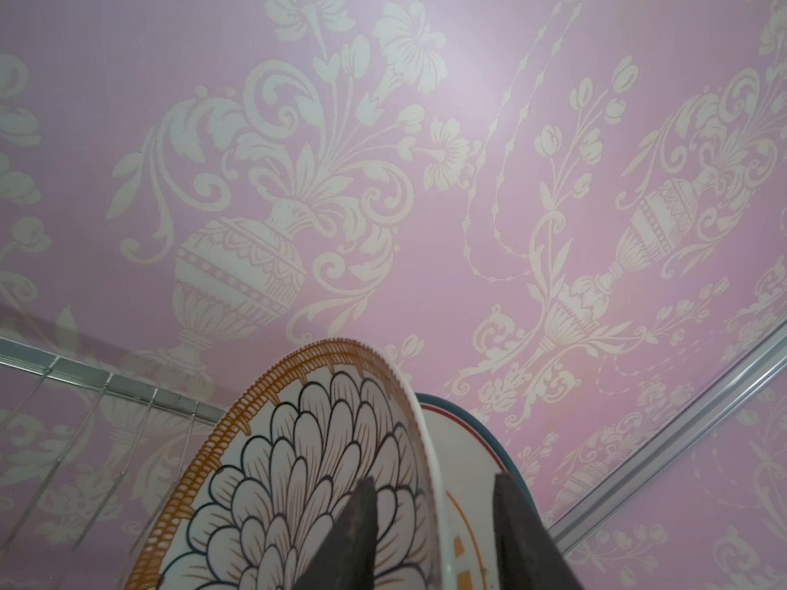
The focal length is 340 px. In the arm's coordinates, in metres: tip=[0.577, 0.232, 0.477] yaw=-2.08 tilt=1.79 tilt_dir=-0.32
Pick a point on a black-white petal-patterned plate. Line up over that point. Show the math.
Black-white petal-patterned plate: at (325, 424)
Spot straight below the gripper: (430, 493)
Offset right in the picture ≈ -0.026 m
Offset up in the picture ≈ 0.074 m
Picture right, in the arm's axes = (cos(yaw), sin(yaw)) = (cos(-2.08), sin(-2.08)) = (-0.487, -0.873)
Picture up, in the arm's axes = (-sin(yaw), cos(yaw)) = (0.873, -0.487)
Move = offset right * picture right + offset up * picture up = -0.026 * (-0.487, -0.873) + 0.074 * (0.873, -0.487) = (0.077, -0.013) m
New position = tip + move = (0.577, 0.232) + (0.077, -0.013) = (0.654, 0.219) m
Distance to move = sqrt(0.077^2 + (-0.013)^2) = 0.078 m
Lined up before moving (within 0.02 m)? 0.078 >= 0.02, so no
